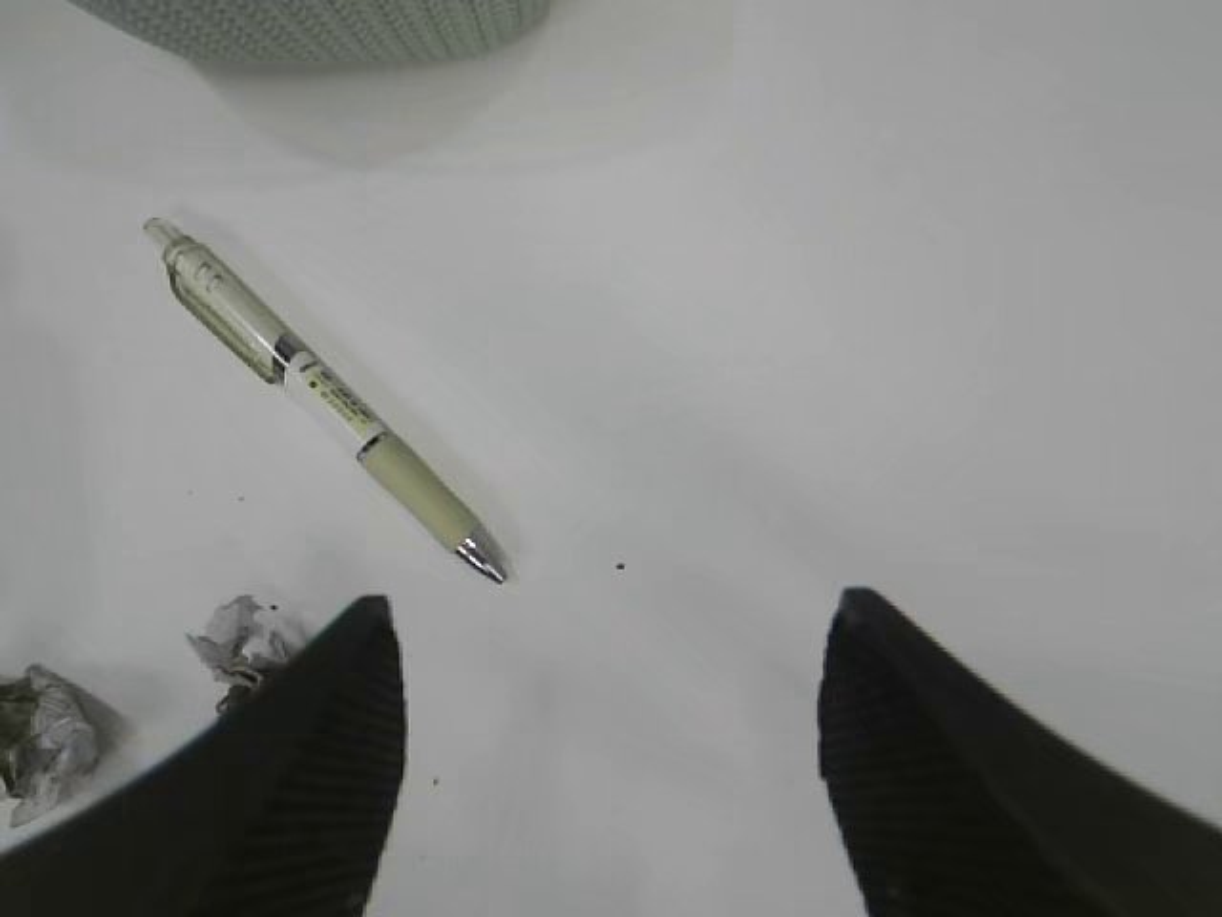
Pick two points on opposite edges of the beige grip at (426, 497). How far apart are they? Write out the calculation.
Actual size ≈ 3.7 cm
Edge pixels: (374, 445), (467, 538)
Size in pixels = sqrt((467 - 374)^2 + (538 - 445)^2) = 132 px
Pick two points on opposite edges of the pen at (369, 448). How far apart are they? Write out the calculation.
Actual size ≈ 15.0 cm
Edge pixels: (145, 224), (502, 581)
Size in pixels = sqrt((502 - 145)^2 + (581 - 224)^2) = 505 px
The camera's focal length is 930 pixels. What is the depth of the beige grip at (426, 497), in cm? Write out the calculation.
Depth = focal length * actual size / size in pixels = 930 * 3.7 / 132 = 26.1 cm
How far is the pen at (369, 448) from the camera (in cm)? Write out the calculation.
Depth = focal length * actual size / size in pixels = 930 * 15.0 / 505 = 27.6 cm
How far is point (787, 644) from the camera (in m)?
0.268
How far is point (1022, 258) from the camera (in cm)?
27.5
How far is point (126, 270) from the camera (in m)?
0.283
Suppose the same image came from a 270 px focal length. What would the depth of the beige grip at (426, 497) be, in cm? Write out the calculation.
Depth = focal length * actual size / size in pixels = 270 * 3.7 / 132 = 7.6 cm
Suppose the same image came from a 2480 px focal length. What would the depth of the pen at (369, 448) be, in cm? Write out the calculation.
Depth = focal length * actual size / size in pixels = 2480 * 15.0 / 505 = 73.7 cm
